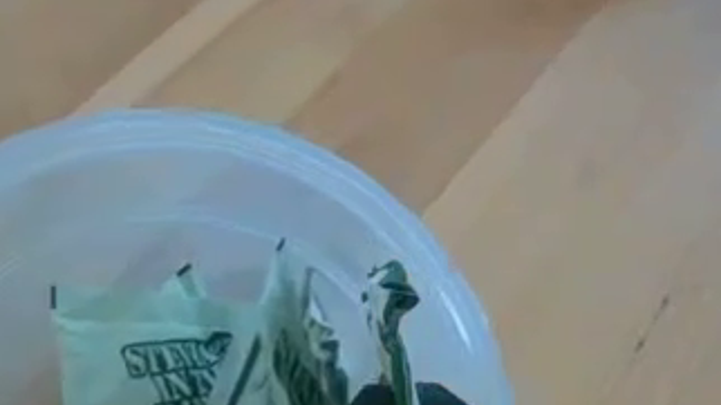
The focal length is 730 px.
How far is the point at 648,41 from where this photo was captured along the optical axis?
0.881 feet

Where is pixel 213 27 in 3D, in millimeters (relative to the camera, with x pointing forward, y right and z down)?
(231, -46, -54)

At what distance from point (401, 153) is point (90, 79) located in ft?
0.32

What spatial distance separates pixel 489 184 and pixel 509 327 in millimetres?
46

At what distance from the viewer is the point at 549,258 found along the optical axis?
0.23 m

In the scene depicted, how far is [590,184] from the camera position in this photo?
0.790 feet

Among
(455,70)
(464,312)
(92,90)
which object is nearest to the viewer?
(464,312)

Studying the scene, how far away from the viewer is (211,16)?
23.3cm

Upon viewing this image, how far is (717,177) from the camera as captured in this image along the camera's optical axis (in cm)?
25.3

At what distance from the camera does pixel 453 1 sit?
0.26 meters

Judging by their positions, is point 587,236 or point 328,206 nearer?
point 328,206

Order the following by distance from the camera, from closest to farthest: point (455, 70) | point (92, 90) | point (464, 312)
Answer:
point (464, 312), point (92, 90), point (455, 70)

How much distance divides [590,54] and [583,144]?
0.115 feet

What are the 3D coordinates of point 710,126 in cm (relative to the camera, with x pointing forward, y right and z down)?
(26.1, 12.0, -2.5)

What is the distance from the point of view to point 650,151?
0.824 ft

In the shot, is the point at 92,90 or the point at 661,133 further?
the point at 661,133

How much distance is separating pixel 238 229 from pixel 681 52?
0.20m

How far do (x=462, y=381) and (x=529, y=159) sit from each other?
12.9 centimetres

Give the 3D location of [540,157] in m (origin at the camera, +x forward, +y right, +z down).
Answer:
(0.240, 0.057, -0.014)

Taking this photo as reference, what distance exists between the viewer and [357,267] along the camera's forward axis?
13.0 centimetres

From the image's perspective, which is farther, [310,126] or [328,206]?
[310,126]

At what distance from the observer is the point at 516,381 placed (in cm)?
20.9
